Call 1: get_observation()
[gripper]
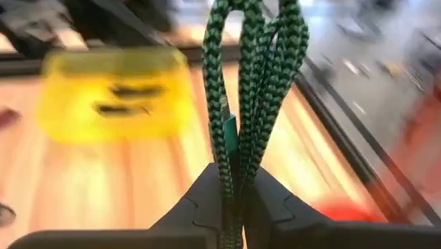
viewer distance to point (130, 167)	16.7 inches
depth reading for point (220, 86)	2.9 inches
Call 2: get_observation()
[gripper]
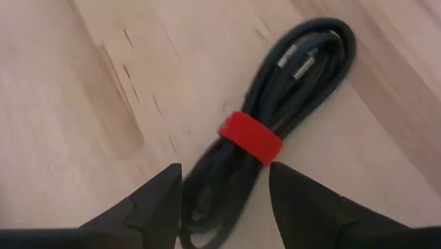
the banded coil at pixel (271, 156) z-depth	4.7 inches
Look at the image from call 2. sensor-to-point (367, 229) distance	2.4 inches
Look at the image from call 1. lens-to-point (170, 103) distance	20.9 inches
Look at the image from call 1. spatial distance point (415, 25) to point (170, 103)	137.6 inches
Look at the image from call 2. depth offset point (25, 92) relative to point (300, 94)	1.8 inches
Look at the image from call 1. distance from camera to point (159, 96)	21.3 inches
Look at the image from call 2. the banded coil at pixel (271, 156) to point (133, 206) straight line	2.8 inches
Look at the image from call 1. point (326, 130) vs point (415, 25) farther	point (415, 25)
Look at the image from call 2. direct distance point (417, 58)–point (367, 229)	4.5 inches
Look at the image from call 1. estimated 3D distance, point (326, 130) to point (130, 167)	15.1 inches
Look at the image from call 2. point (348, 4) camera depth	5.7 inches
